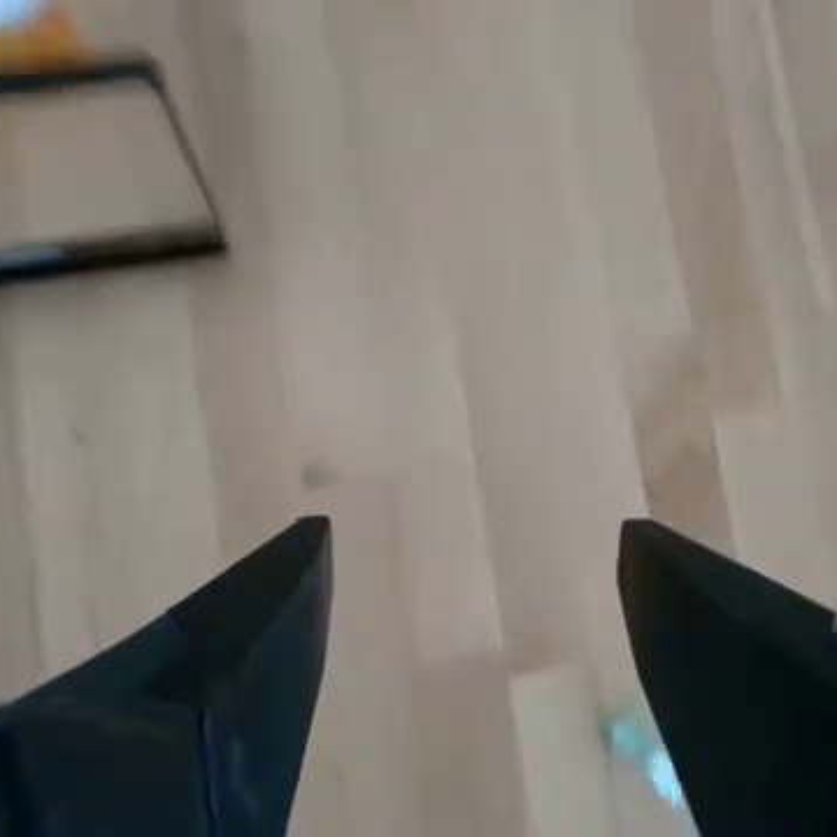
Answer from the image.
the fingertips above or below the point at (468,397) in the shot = below
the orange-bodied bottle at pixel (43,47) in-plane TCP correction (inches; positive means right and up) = [-6.9, 3.5]
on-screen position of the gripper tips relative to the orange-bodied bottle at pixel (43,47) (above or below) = below
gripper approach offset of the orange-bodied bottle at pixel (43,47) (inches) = 10.4
